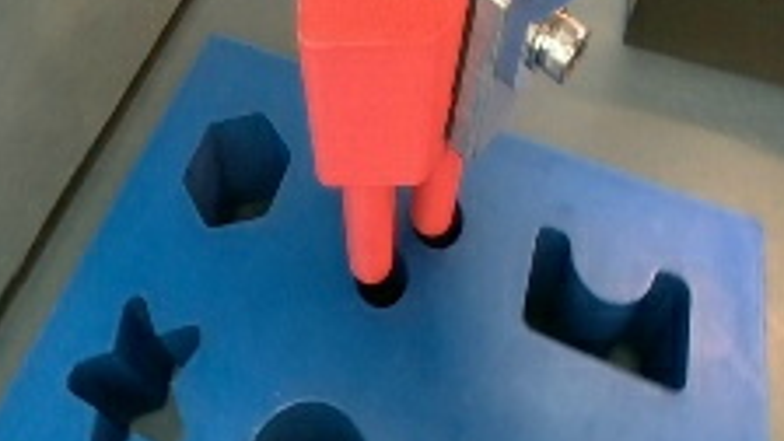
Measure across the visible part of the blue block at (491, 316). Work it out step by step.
Real size ≈ 23.9 cm
Opposite edges: (54, 316), (761, 316)
Apparent size = 761 - 54 = 707 px
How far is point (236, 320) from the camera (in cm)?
18.9
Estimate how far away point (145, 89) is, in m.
0.312
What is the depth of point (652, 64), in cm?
28.6
